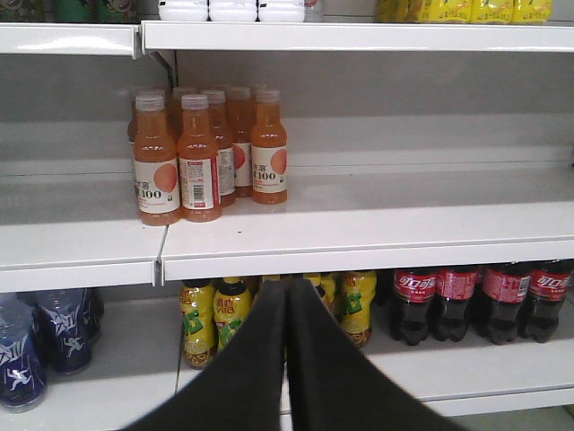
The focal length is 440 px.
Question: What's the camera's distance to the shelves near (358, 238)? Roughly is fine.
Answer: Maybe 67 centimeters.

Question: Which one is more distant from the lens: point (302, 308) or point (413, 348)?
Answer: Farther: point (413, 348)

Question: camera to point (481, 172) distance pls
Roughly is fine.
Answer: 98 centimeters.

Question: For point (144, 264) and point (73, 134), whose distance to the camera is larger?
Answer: Point (73, 134) is further.

